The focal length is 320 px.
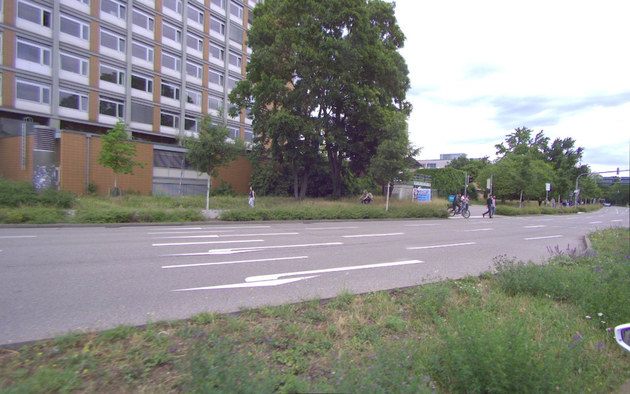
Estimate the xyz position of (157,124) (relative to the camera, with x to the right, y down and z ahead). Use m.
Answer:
(-20.26, -9.02, 40.81)

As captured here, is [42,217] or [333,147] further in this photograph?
[333,147]

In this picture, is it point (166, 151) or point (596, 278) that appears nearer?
point (596, 278)

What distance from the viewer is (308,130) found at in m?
22.4

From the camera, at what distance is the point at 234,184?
35.0 m

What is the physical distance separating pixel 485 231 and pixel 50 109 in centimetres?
3992

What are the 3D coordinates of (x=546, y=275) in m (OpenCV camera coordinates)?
(3.23, 1.04, 4.56)

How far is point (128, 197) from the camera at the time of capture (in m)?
21.8

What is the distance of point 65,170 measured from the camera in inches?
934

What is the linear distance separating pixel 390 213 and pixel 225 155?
11192 millimetres

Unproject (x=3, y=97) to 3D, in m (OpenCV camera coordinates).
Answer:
(-28.76, -8.93, 29.57)

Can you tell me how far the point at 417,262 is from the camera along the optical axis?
22.2ft

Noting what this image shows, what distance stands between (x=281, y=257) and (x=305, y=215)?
34.7 feet

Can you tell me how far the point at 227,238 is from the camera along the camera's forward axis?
1007 cm

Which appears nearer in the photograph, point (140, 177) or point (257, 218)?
point (257, 218)

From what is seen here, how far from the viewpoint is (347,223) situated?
16.3m

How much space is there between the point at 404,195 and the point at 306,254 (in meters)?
32.3

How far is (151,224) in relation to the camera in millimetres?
13675

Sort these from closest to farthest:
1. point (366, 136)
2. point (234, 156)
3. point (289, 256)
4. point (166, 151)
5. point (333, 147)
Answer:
point (289, 256) → point (234, 156) → point (366, 136) → point (333, 147) → point (166, 151)

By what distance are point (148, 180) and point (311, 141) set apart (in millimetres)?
14735

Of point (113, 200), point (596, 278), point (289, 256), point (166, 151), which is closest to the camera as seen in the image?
point (596, 278)

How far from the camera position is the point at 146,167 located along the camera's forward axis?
91.9 ft

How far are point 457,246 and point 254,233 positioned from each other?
661 cm
